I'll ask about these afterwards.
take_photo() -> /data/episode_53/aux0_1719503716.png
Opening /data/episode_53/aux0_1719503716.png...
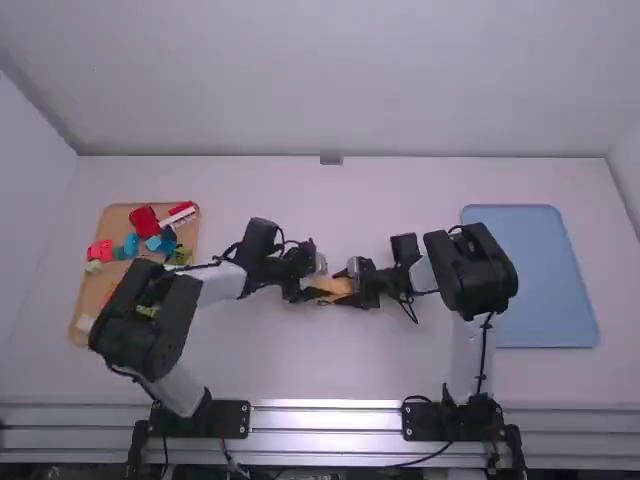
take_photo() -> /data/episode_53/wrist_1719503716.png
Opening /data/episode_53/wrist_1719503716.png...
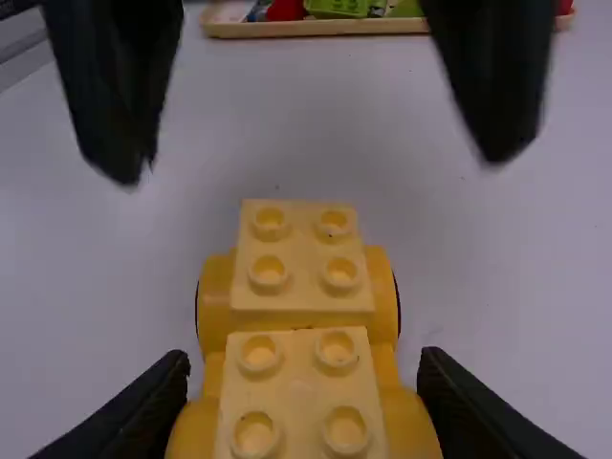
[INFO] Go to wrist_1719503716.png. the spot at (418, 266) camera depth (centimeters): 15.1
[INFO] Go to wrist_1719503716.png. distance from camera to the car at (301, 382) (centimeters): 7.7
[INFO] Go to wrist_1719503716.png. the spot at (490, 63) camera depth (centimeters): 6.5
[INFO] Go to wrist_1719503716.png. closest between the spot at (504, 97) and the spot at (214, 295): spot at (504, 97)
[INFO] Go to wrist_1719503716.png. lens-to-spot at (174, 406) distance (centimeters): 6.5
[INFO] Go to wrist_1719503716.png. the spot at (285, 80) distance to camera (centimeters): 29.1
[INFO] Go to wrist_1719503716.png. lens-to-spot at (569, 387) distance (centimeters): 11.4
